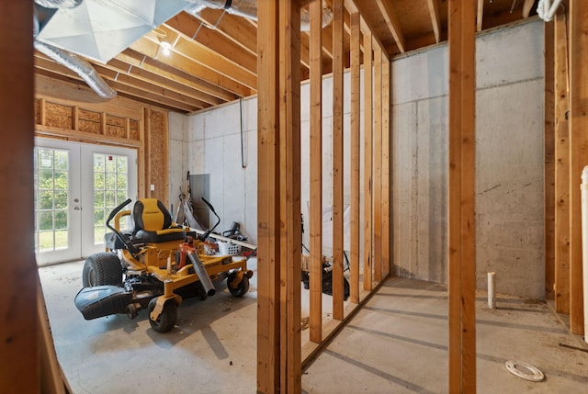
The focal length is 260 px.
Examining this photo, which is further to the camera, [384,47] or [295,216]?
[384,47]

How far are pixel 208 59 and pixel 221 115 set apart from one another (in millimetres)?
1723

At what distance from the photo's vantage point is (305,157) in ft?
14.6

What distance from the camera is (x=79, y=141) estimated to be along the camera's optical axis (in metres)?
4.56

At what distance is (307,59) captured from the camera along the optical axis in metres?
3.87

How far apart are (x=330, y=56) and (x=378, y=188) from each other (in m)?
2.02

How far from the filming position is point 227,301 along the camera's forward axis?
2.85 meters

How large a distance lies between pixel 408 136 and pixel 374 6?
60.6 inches

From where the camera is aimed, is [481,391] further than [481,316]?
No

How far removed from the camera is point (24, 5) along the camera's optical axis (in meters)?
0.52

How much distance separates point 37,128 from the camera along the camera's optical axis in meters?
4.12

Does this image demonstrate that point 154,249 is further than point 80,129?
No

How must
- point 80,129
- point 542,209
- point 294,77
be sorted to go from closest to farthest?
point 294,77
point 542,209
point 80,129

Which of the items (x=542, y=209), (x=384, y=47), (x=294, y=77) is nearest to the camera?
(x=294, y=77)

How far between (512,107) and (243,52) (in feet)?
11.5

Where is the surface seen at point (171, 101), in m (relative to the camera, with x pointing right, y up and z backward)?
(-2.54, 1.98, -5.45)

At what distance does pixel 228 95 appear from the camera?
17.3 ft

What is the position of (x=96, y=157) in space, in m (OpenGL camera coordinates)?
(-3.59, 0.72, -4.78)

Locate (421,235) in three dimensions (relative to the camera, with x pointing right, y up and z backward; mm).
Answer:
(1630, -494, -3373)

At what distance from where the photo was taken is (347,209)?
3773 mm

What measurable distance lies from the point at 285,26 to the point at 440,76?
2614 mm

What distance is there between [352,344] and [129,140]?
540 centimetres

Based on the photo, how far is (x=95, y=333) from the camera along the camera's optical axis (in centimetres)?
219
